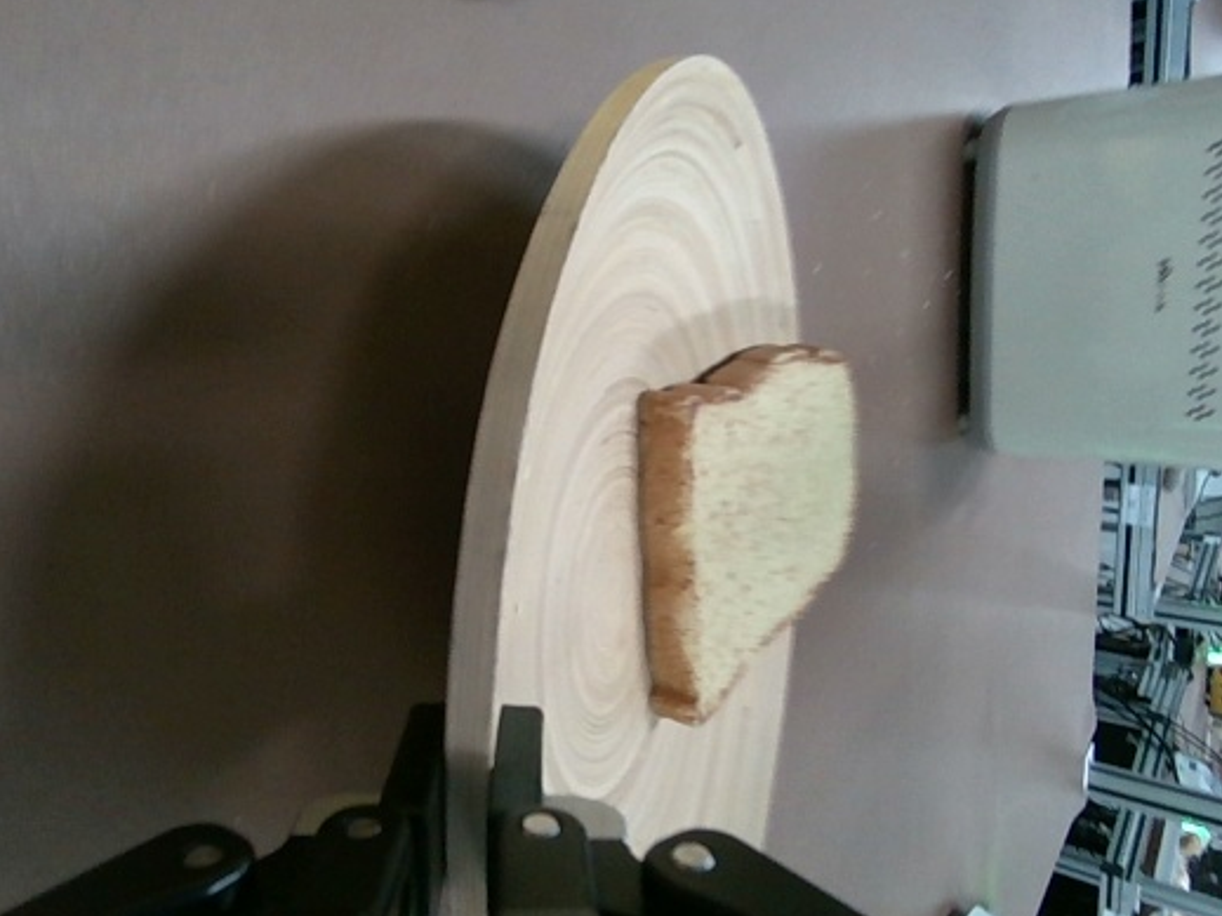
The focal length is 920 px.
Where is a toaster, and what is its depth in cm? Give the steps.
Position in the image: (1124, 267)
Edge pixels: (1111, 460), (1128, 89)
Size in the image = √((1128 − 1111)² + (460 − 89)²) = 371 px
Actual size ≈ 24.1 cm
Distance = focal length × actual size / size in the image = 920 × 24.1 / 371 = 59.8 cm
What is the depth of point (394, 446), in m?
0.25
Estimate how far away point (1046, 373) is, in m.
0.62
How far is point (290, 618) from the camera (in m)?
0.23
